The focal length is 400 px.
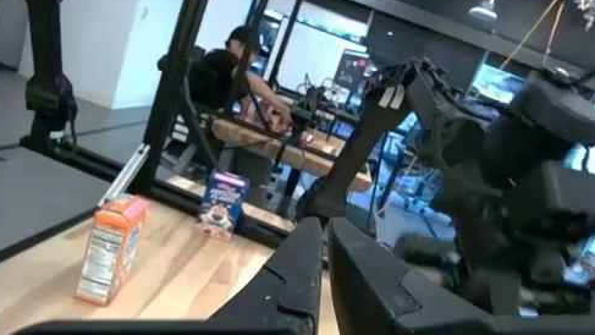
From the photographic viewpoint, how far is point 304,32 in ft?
14.995

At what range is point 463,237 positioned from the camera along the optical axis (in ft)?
0.940

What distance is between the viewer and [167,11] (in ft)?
15.366

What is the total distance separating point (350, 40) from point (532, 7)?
6.447 ft

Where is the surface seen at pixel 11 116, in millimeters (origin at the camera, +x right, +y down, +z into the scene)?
(-2385, -423, 3282)

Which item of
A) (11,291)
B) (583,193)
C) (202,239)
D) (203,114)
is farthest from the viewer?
(203,114)

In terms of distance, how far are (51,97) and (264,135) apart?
3.889ft

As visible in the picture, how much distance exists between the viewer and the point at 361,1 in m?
4.547

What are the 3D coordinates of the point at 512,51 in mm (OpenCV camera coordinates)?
(2379, -1277, 4445)

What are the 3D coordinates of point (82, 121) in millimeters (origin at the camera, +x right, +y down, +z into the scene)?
(-2074, -441, 3818)

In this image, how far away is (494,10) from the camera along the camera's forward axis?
4.382 metres

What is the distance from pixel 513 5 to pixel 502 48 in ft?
1.470

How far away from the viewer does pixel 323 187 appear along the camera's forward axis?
0.758 metres

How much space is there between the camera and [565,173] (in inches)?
9.45

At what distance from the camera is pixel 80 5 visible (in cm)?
415.3

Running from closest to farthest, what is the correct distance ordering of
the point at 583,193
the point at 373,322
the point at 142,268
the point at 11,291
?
the point at 373,322 → the point at 583,193 → the point at 11,291 → the point at 142,268

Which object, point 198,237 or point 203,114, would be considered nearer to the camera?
point 198,237

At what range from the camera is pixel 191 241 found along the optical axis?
713 millimetres

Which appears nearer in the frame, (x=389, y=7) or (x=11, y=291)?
(x=11, y=291)

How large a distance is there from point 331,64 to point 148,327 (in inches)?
186.50

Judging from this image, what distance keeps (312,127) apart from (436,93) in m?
1.574

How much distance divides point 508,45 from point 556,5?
58.0 centimetres

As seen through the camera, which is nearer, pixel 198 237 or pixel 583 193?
pixel 583 193
